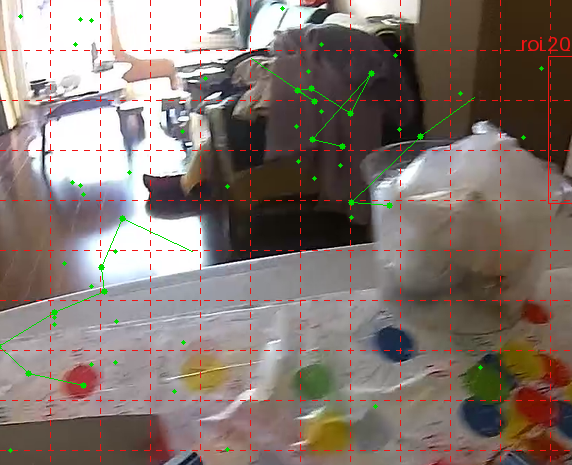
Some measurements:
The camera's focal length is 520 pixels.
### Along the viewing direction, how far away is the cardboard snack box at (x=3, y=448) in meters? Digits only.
0.3

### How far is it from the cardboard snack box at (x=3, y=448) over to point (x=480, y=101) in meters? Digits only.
2.3

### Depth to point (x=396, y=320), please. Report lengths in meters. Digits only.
0.5

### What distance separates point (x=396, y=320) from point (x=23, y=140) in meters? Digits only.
4.4

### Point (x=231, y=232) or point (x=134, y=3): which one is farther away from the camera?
point (x=134, y=3)

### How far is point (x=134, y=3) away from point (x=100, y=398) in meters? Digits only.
4.4

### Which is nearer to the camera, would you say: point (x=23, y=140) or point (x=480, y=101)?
point (x=480, y=101)

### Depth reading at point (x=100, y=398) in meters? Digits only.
0.5

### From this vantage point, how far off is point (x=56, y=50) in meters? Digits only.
4.2

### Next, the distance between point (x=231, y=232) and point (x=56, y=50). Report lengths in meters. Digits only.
3.1

